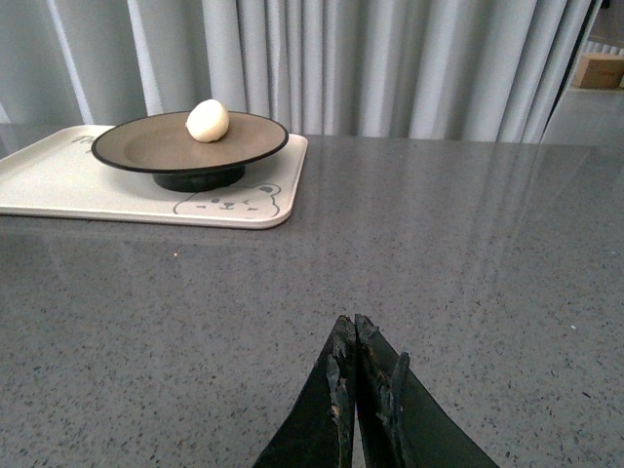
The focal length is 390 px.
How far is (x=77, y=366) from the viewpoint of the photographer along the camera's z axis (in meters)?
0.244

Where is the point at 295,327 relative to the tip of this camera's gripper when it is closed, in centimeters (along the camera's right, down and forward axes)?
(-2.0, 4.1, 17.7)

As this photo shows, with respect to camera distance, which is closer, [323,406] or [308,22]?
[323,406]

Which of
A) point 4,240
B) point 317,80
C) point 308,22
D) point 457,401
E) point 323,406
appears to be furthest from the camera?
point 317,80

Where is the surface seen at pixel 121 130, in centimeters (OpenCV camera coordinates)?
(-24.8, -14.1, 50.0)

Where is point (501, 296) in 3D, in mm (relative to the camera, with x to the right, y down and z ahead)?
(153, 47, 312)

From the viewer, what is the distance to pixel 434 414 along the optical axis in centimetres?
6.6

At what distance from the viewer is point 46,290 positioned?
12.09 inches

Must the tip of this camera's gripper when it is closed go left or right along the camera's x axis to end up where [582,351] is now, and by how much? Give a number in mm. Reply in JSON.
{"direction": "right", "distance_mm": 177}

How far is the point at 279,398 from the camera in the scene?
0.747 ft

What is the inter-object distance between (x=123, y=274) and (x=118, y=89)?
470mm

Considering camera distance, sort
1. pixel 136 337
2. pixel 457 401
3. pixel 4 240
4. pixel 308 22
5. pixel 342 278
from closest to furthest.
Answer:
pixel 457 401
pixel 136 337
pixel 342 278
pixel 4 240
pixel 308 22

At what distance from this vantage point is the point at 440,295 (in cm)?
31.2

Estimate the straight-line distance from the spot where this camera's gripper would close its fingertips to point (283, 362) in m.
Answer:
0.163

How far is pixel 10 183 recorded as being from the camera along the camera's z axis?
467 mm

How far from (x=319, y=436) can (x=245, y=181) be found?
0.441m

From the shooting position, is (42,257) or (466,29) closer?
(42,257)

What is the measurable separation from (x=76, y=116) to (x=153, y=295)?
588 mm

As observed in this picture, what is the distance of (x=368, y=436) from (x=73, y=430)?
0.654ft

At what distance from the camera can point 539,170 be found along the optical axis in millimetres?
548

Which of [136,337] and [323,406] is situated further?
[136,337]

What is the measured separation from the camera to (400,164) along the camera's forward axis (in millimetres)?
558

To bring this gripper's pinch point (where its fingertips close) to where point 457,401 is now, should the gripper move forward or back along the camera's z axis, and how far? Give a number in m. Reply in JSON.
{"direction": "forward", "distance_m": 0.129}

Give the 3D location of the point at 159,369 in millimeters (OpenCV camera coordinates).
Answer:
(-97, 82, 244)

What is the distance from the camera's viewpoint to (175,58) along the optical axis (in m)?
0.611

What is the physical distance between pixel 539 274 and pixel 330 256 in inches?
7.28

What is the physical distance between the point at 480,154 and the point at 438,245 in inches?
11.68
